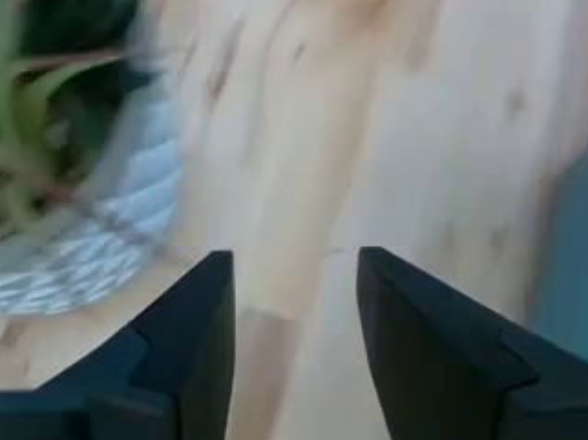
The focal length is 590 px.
How far must I push the gripper forward so the fingertips line up with the plant pot at <55, 267>? 7.0 centimetres
Left or right of the claw is the plant pot at <55, 267>? Left
